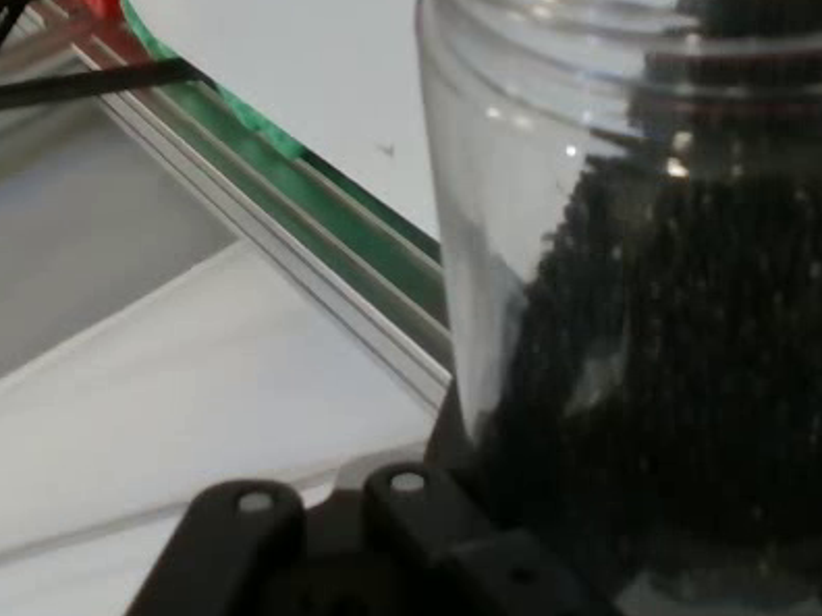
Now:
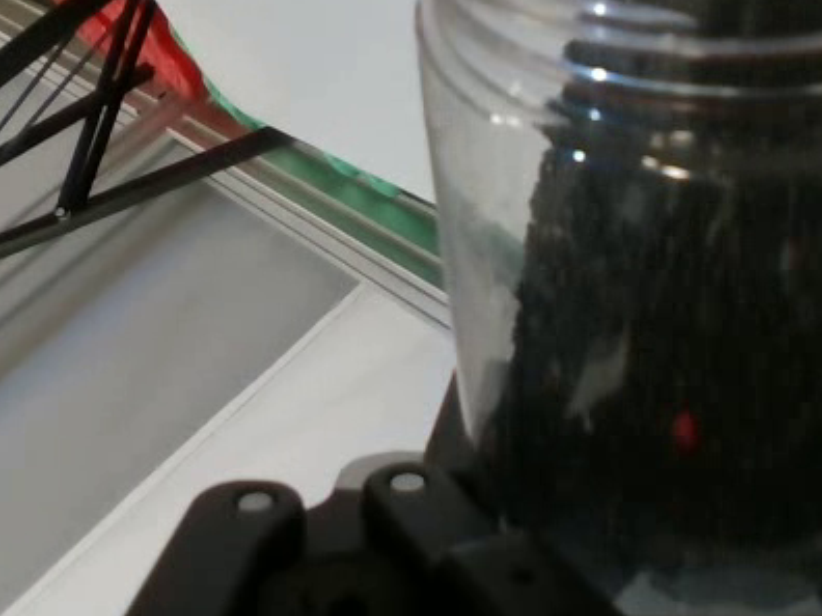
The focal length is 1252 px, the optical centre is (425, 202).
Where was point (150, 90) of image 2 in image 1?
[62, 2]
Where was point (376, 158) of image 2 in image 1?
[285, 111]
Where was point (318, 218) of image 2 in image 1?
[210, 165]
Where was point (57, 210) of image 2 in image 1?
out of view
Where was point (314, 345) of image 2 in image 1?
[179, 292]
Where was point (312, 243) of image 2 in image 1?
[198, 189]
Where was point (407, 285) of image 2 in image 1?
[288, 249]
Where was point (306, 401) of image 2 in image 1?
[159, 346]
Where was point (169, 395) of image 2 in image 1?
[17, 313]
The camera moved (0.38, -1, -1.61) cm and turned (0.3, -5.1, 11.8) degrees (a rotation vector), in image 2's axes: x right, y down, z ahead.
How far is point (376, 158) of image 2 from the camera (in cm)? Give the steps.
Same point in image 1: (285, 111)
Lens distortion: small
With the camera's turn undone = (285, 111) rotated by (-0.3, 5.1, -11.8) degrees = (381, 137)
Parallax in y = 137 - 158 = -21 px
Pixels from centre = 137 - 202 = -65 px
Depth = (focal length * move down - pixels from centre * move ahead) / parallax = (1252 * (-1) - (-65) * (-1.61)) / (-21) = (-1252 - 104.65) / (-21) = -1356.65 / (-21) = 64.6 cm
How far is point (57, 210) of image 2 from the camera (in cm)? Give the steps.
Same point in image 1: out of view, so can't triangulate
Depth ~ 78.9 cm
